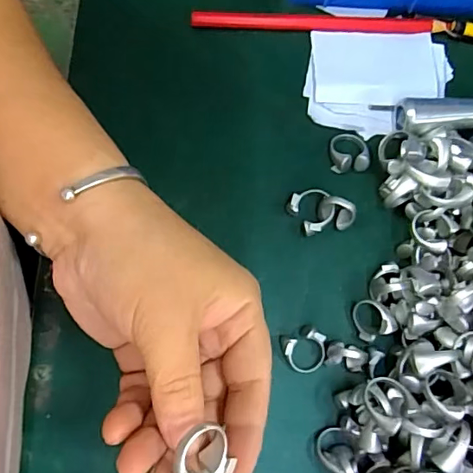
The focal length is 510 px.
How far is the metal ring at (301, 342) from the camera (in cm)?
27.3
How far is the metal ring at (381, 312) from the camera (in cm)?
27.6
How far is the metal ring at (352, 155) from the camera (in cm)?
30.4
